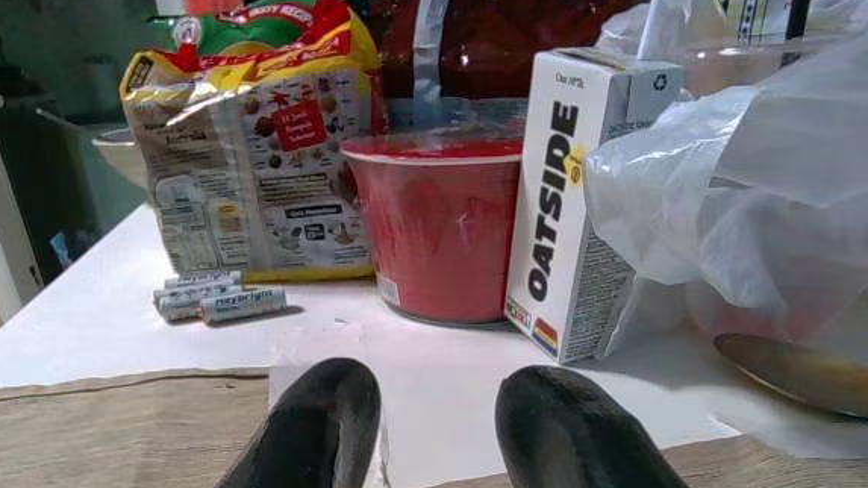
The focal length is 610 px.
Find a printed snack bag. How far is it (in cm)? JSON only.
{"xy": [240, 135], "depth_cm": 35.3}
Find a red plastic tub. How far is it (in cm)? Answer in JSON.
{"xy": [438, 191], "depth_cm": 28.1}
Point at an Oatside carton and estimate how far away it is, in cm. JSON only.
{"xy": [593, 96], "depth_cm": 21.7}
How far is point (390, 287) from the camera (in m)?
0.34
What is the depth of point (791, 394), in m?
0.23
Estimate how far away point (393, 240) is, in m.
0.31
